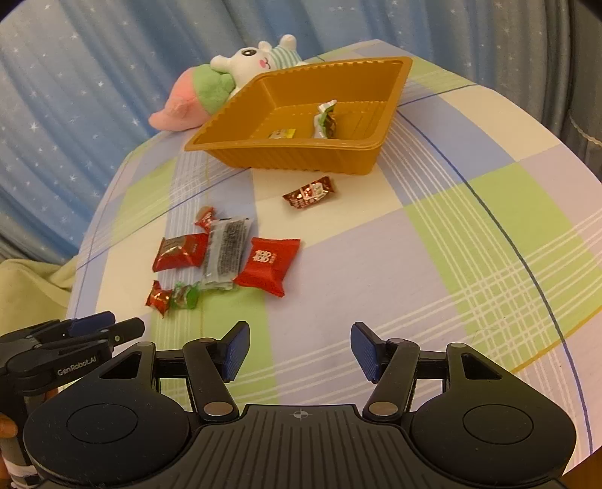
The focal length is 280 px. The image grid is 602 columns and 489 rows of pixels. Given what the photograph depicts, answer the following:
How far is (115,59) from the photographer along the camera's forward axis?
0.512m

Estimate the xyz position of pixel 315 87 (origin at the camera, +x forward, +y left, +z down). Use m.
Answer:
(0.389, -0.024, -0.275)

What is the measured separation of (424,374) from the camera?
0.084 metres

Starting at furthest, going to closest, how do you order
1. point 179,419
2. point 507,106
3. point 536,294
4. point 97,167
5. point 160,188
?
point 97,167, point 160,188, point 507,106, point 536,294, point 179,419

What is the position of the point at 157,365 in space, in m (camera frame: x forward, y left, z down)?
(0.080, 0.047, 0.035)

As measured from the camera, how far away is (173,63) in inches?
24.38

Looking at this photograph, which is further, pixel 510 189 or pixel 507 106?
pixel 507 106

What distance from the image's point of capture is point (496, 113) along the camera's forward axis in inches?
10.68

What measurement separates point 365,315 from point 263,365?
0.298 ft

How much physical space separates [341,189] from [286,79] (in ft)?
0.841

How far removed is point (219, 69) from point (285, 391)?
1.908ft

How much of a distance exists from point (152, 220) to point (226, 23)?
21.45 inches

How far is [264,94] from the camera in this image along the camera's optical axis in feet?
1.406

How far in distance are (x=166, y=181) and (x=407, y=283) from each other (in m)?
0.445

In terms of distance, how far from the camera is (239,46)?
56.6cm

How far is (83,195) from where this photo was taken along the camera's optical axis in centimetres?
81.2

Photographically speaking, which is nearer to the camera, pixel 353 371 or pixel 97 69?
pixel 353 371

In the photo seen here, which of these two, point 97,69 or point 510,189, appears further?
point 97,69

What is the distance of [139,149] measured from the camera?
0.679 meters

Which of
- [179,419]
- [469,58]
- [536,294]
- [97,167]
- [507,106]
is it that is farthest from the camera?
[97,167]

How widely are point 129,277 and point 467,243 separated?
0.415 m

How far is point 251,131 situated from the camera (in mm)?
420

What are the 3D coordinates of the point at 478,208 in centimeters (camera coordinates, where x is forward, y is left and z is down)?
(21.8, -16.3, -4.7)
